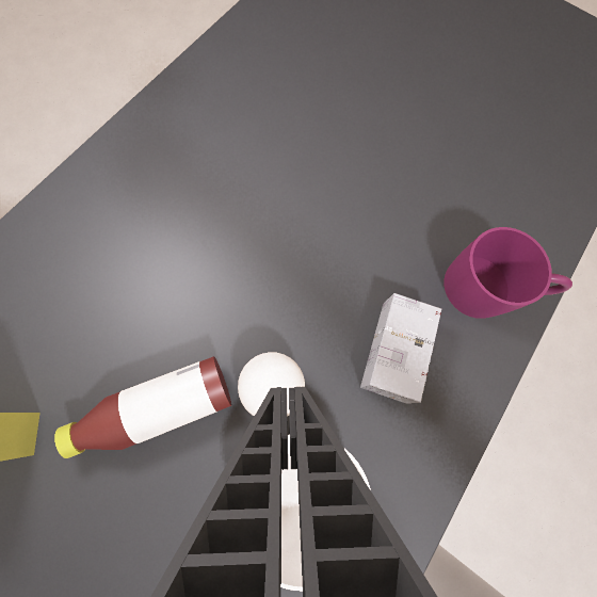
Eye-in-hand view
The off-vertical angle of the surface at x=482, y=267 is 90 deg.
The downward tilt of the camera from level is 73 deg.
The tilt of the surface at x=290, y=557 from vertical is 7 deg.
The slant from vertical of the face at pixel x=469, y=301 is 3 deg.
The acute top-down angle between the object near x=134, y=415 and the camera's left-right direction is 22 deg.
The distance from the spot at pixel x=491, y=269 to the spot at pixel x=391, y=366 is 195 millimetres.
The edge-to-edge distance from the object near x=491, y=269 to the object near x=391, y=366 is 34 millimetres.
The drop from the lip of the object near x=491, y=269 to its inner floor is 66 millimetres.
